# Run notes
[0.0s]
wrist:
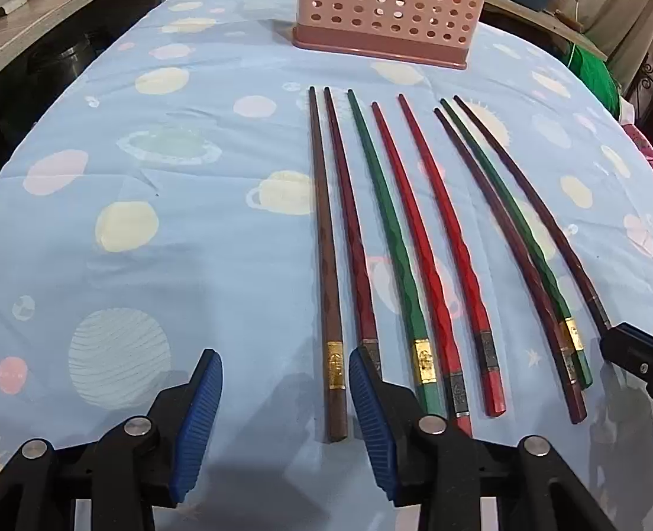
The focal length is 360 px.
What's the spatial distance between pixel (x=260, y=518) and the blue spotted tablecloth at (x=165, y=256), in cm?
12.4
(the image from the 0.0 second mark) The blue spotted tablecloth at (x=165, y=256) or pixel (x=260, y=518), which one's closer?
pixel (x=260, y=518)
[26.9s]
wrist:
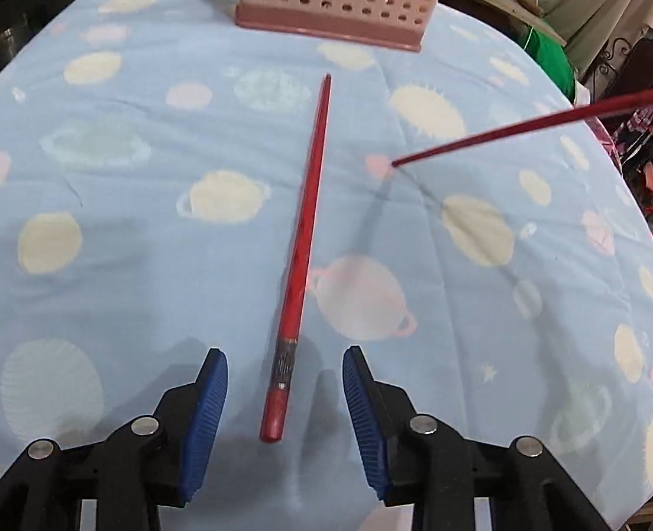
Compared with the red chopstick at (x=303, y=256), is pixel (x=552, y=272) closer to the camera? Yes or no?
no
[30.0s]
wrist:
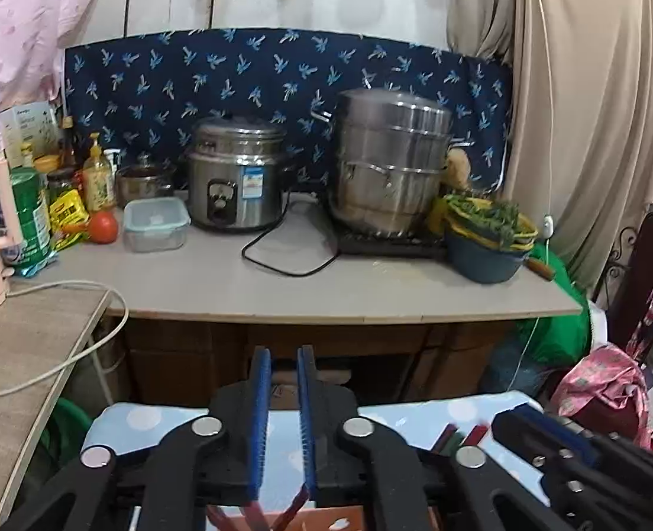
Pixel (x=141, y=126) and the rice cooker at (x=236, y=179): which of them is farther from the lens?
pixel (x=141, y=126)
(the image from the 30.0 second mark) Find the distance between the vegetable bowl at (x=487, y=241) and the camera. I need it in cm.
74.2
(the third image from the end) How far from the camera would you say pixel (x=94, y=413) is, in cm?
11.6
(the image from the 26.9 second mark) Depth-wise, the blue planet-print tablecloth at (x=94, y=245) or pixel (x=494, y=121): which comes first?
blue planet-print tablecloth at (x=94, y=245)
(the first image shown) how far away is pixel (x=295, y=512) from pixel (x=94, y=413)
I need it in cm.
8.9
